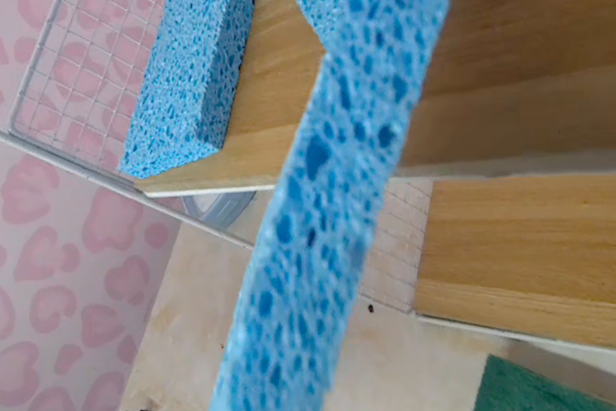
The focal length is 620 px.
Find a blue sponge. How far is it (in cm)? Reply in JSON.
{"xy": [301, 276], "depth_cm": 8.8}
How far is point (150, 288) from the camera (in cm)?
85.6
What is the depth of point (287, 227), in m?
0.090
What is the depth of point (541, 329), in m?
0.369
